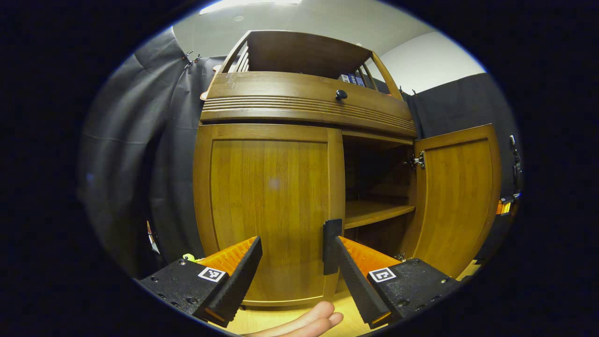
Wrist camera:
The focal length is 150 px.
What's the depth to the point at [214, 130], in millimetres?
Roughly 216 millimetres

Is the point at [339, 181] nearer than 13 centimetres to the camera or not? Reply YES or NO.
NO

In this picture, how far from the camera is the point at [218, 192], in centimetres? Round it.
Roughly 21 centimetres

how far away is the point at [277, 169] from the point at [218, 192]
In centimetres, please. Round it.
Roughly 11 centimetres

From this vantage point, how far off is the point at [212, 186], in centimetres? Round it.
Roughly 21 centimetres

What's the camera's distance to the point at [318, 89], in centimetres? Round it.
Roughly 27 centimetres

